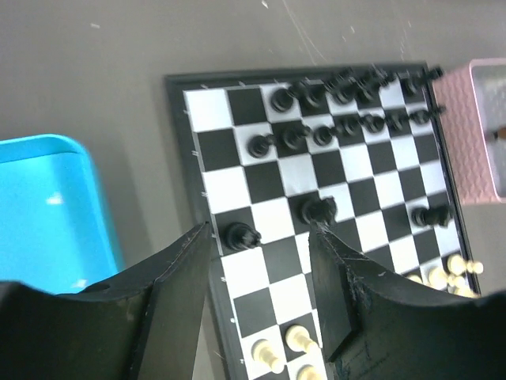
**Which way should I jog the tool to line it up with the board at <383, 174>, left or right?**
right

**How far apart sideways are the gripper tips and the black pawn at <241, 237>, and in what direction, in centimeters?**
left by 1.4 centimeters

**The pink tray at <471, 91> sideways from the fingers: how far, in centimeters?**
right by 25.1 centimeters

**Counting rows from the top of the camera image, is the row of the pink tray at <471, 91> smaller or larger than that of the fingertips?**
smaller

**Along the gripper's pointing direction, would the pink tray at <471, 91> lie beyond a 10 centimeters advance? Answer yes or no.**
yes

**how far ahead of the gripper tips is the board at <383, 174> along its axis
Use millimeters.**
147 millimeters

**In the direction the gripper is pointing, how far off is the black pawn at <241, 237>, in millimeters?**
51 millimeters

